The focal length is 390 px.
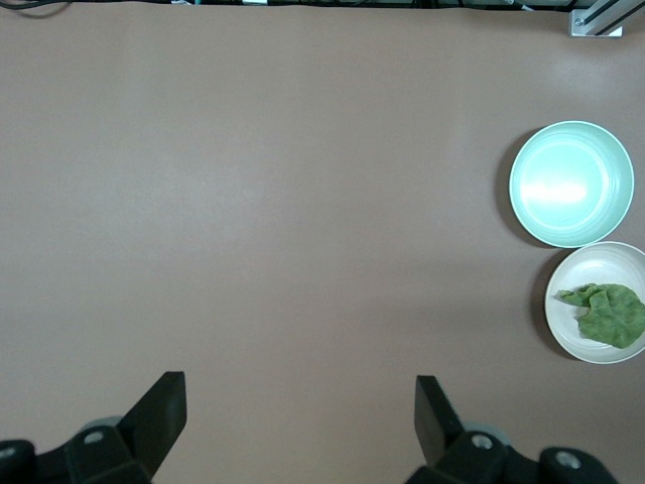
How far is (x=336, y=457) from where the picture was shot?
2.132ft

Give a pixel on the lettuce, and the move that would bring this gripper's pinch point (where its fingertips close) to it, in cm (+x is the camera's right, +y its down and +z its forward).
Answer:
(611, 313), offset (47.4, 4.6, 46.5)

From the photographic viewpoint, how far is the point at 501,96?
625 mm

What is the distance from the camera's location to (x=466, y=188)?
2.071 feet

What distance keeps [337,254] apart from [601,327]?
44.8 cm

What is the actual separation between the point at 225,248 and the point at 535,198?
1.666 ft

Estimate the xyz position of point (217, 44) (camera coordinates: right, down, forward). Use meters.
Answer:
(-0.171, -0.318, 0.613)

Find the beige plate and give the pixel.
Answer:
[568,328]

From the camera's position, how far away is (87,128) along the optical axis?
0.616 meters

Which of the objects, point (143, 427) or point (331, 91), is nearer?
point (143, 427)

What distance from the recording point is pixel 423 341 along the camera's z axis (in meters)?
0.643

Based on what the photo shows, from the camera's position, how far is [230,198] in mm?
625

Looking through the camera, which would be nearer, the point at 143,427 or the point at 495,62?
the point at 143,427

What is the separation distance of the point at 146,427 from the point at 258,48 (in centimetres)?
61.9

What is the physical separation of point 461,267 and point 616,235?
265 millimetres

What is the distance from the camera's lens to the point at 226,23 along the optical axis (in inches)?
24.06

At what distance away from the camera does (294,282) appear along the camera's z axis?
63.4 cm

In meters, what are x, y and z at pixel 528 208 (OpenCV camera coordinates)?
(0.328, -0.062, 0.628)
